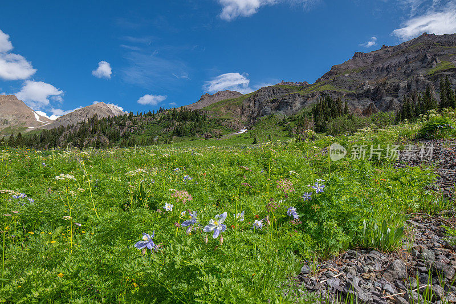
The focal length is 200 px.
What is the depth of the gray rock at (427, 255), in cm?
290.4
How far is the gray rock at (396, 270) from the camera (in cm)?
267.6
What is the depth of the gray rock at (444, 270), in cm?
259.4
